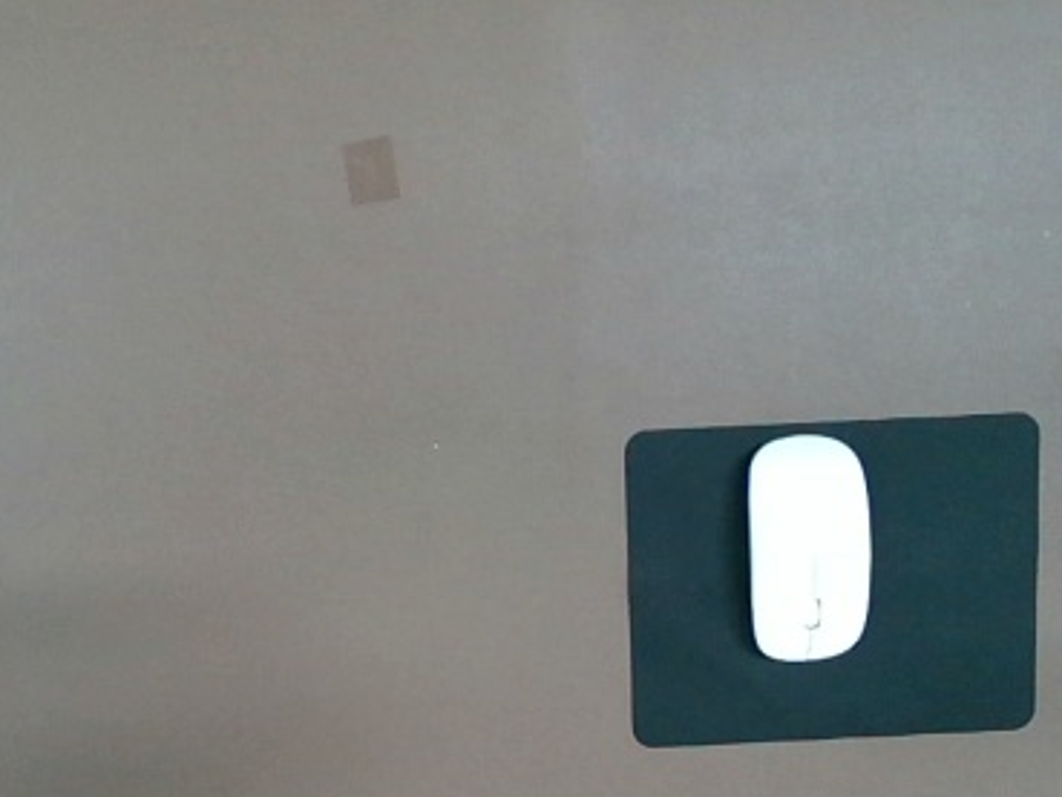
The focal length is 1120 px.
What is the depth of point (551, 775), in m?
0.58
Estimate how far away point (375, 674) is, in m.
0.57
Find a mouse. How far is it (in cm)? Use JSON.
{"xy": [810, 502], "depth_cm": 54.6}
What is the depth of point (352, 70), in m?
0.54
